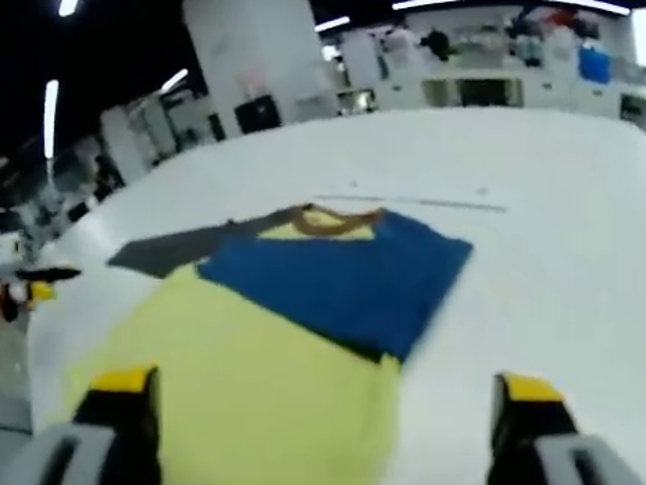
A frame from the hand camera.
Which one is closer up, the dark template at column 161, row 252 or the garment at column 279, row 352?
Pretty sure it's the garment.
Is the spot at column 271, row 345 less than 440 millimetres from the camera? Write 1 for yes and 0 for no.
1
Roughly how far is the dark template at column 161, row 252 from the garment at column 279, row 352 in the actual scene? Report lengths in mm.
Looks like 358 millimetres.
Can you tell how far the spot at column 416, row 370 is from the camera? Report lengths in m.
Maybe 0.184 metres.
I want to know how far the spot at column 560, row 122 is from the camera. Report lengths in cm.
Around 51.4 centimetres.
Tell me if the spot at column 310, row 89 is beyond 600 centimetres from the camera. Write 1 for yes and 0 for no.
0
